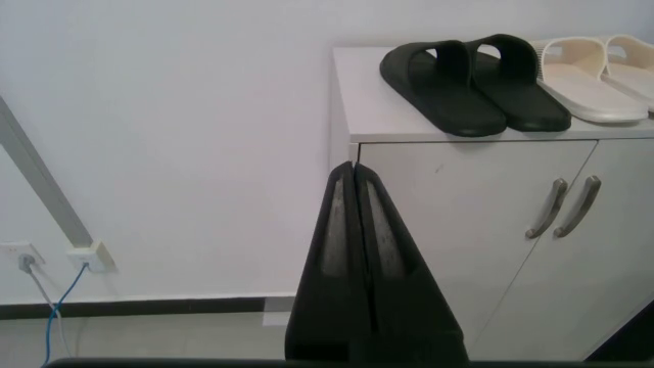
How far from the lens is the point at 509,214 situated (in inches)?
13.68

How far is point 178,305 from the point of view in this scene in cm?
81.6

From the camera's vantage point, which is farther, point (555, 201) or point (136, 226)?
point (136, 226)

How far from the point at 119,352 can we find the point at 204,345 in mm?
189

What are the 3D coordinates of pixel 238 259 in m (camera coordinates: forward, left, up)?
(0.734, 0.180, -0.155)

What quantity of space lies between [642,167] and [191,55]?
1.799 feet

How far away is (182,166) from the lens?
1.901ft

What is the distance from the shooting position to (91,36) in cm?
45.0

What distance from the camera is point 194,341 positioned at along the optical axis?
2.621 ft

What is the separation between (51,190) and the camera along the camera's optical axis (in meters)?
0.588

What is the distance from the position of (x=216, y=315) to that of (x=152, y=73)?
1.995 ft

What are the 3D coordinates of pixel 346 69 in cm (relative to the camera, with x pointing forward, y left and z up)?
(39.4, -3.1, 14.1)

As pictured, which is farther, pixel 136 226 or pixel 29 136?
pixel 136 226

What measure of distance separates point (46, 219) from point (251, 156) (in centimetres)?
42.5

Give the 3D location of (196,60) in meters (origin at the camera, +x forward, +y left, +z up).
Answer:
(0.475, 0.177, 0.182)

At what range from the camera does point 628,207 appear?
35.7 centimetres

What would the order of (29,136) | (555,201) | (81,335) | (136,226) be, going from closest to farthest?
(555,201) → (29,136) → (136,226) → (81,335)

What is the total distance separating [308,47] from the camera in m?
0.472

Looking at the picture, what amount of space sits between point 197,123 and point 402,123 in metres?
0.364

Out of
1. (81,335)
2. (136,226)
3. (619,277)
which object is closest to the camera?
(619,277)

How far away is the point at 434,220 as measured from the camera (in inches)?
13.53

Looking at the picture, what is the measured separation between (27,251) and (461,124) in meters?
0.853
